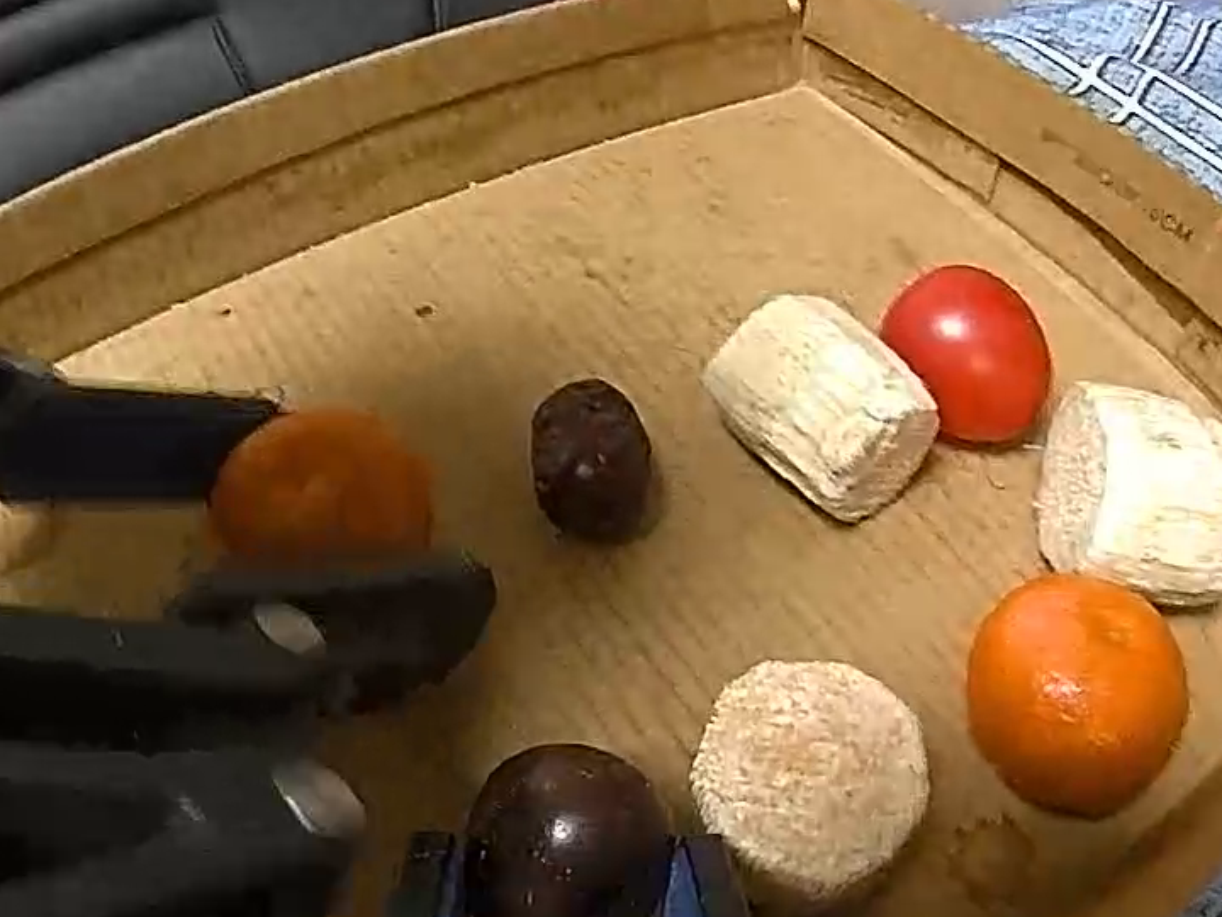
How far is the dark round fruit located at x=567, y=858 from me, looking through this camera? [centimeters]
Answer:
That's 10.9 cm.
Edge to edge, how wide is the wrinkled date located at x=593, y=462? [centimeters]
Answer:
Approximately 1.9 cm.
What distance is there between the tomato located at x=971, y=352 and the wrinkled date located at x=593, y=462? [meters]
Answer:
Just about 0.066 m.
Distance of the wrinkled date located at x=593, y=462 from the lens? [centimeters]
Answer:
It's about 15.5 cm away.
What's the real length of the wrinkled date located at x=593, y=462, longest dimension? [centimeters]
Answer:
2.7 cm end to end.
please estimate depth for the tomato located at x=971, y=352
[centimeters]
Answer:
It's 15.9 cm away.
